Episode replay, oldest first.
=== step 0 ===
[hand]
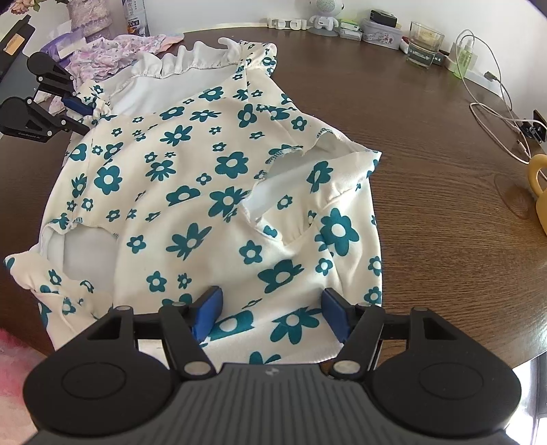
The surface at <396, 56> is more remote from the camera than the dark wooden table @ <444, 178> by 22.5 centimetres.
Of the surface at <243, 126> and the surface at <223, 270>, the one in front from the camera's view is the surface at <223, 270>.
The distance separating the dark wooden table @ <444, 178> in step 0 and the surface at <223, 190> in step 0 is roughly 23.4 centimetres.
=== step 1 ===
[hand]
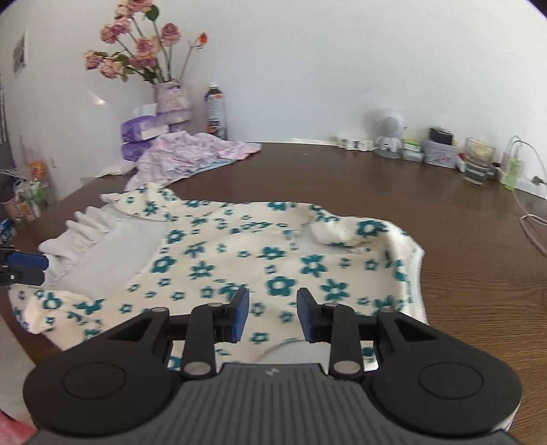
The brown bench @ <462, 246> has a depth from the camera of 29.4 centimetres.
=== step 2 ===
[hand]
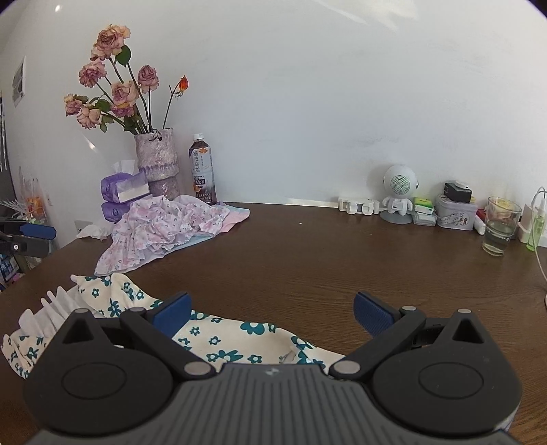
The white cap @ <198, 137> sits 65.6 centimetres from the camera.
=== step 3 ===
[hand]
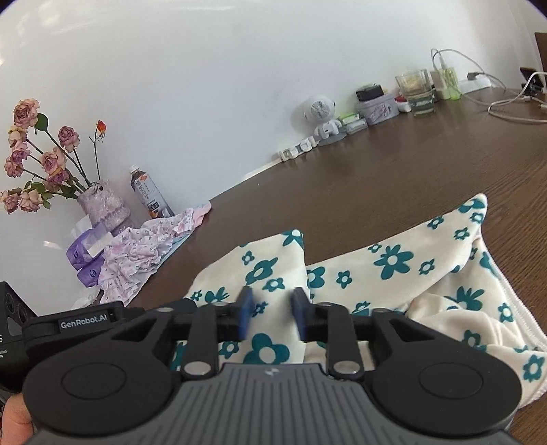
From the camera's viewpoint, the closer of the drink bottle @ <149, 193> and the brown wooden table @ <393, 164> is the brown wooden table.
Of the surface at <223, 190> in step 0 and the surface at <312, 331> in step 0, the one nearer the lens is the surface at <312, 331> in step 0.
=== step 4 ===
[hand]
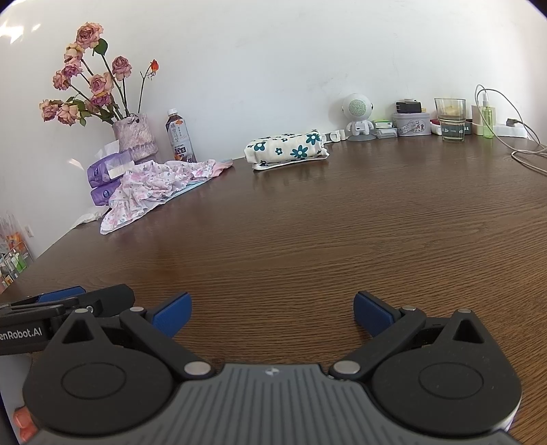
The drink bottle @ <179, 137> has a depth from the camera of 70.0 centimetres.
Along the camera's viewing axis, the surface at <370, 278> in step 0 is 14.8 centimetres out.
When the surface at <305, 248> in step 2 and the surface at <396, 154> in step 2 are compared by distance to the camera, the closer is the surface at <305, 248> in step 2.
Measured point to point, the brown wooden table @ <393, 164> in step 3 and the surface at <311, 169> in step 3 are 19.9 centimetres apart.
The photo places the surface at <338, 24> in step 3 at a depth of 53.6 centimetres.
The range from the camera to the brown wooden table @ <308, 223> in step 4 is 27.9 centimetres.
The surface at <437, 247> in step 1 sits 29.9 centimetres from the camera.
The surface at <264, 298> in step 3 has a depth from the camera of 14.3 centimetres.
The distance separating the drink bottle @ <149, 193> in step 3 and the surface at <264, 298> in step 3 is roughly 64.4 centimetres.
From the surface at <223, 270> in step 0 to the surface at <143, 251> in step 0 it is 5.7 centimetres.
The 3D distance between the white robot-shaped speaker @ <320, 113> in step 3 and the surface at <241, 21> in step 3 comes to 35.7 centimetres.
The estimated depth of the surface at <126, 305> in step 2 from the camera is 31.6 centimetres.
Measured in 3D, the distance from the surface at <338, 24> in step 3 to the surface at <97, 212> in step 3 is 88.3 centimetres.
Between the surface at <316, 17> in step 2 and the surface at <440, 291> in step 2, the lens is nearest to the surface at <440, 291> in step 2.
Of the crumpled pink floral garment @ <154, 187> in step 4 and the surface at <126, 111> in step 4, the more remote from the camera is the surface at <126, 111> in step 4.
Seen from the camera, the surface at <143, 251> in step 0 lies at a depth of 15.1 centimetres.
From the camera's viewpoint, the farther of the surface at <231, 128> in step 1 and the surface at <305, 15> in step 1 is the surface at <231, 128> in step 1.
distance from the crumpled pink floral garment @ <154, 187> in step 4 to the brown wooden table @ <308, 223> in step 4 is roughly 40.4 centimetres
